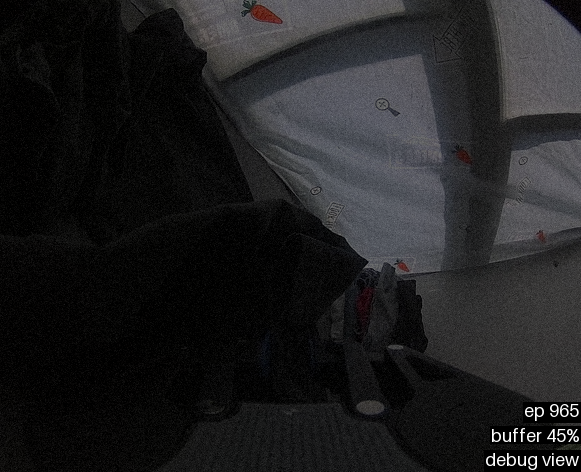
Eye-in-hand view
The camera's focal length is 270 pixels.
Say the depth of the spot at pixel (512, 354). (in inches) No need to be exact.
25
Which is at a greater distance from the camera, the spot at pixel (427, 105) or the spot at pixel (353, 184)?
spot at pixel (353, 184)
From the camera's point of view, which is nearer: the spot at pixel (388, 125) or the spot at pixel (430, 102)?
spot at pixel (430, 102)
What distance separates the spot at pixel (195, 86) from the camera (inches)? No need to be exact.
11
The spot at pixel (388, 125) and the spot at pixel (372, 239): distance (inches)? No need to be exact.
16
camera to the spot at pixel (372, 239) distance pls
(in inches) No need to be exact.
32
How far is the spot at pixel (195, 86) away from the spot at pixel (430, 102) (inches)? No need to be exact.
16
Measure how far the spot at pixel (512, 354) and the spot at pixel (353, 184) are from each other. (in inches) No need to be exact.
30
